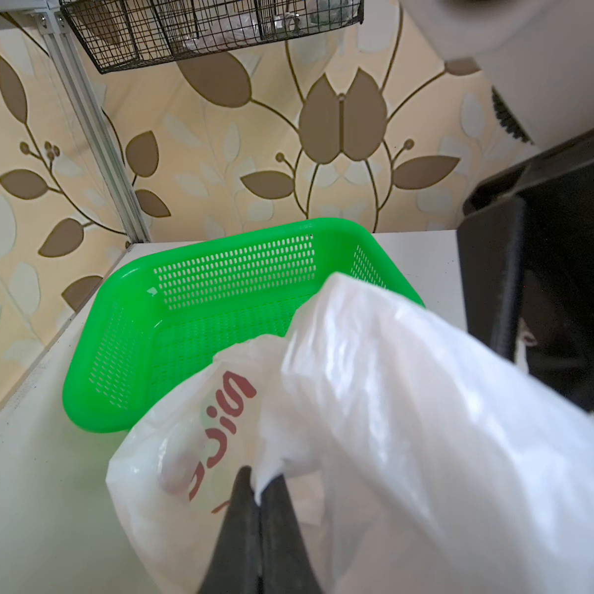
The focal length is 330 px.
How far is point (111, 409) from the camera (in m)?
0.361
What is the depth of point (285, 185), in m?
0.668
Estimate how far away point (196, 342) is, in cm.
48.0
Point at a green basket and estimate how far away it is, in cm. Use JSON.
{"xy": [198, 298], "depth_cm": 51.9}
